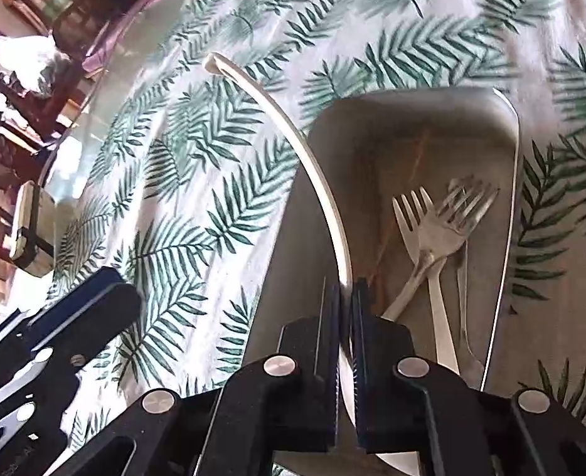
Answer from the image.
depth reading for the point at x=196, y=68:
46cm.
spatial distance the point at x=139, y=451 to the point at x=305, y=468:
14cm.
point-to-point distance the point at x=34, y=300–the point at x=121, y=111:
34cm.
